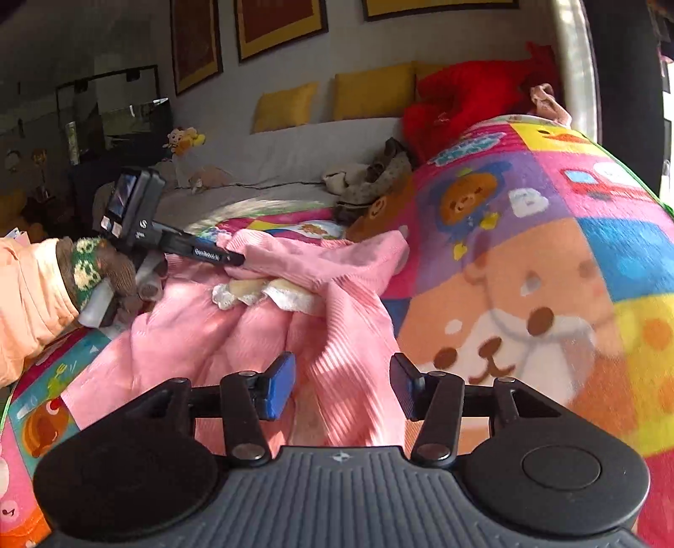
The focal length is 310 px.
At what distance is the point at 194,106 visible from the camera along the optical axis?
6.449 ft

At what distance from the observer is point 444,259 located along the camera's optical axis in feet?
1.041

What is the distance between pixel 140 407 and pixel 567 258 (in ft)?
0.823

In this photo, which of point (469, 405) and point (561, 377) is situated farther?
point (561, 377)

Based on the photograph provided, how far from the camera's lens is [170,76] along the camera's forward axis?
1968mm

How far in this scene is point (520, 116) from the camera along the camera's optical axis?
544mm

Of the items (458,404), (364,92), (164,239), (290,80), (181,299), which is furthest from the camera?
(290,80)

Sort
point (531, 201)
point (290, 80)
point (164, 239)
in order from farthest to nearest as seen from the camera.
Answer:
point (290, 80), point (164, 239), point (531, 201)

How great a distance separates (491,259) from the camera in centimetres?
24.9

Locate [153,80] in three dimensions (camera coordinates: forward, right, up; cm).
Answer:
(204.4, -172.4, 189.4)

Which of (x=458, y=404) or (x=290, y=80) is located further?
(x=290, y=80)

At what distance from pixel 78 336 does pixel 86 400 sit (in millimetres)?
176

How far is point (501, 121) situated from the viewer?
1.694 feet

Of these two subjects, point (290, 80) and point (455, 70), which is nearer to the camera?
point (455, 70)

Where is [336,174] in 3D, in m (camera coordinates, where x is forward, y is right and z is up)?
(1.126, -0.015, 0.417)

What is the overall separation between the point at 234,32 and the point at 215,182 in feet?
3.529

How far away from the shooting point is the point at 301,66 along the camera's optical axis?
4.471 feet

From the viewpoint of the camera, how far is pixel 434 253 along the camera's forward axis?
1.126ft

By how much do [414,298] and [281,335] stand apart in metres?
0.143

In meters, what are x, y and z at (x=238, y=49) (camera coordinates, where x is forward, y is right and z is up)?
(1.508, -0.655, 1.509)

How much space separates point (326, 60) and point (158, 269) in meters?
1.459

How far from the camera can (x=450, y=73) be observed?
2.594ft

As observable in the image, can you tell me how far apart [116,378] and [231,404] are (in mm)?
276
